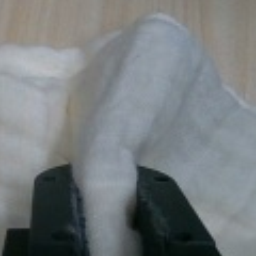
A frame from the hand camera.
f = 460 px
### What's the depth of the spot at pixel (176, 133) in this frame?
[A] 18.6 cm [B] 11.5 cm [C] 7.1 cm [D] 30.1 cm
[B]

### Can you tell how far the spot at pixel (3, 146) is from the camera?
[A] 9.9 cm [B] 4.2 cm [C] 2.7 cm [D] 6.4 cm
[A]

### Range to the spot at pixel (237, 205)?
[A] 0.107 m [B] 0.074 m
[A]

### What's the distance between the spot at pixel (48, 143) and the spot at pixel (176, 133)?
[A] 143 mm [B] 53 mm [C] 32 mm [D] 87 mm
[C]

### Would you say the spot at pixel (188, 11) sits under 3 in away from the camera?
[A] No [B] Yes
[A]

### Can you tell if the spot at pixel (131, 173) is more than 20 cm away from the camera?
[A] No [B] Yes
[A]

